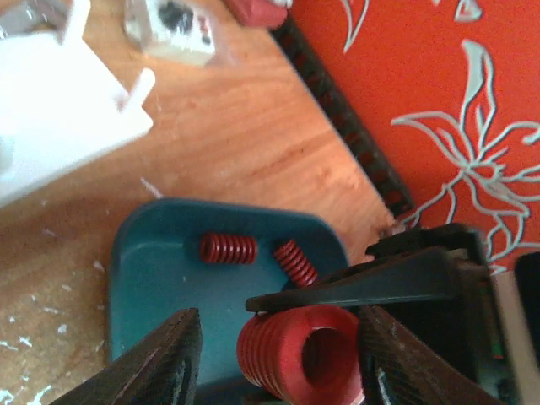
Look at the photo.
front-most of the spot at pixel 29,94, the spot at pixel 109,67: spot at pixel 29,94
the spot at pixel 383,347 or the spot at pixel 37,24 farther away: spot at pixel 37,24
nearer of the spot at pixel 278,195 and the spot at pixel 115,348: spot at pixel 115,348
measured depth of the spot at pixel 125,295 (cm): 26.6
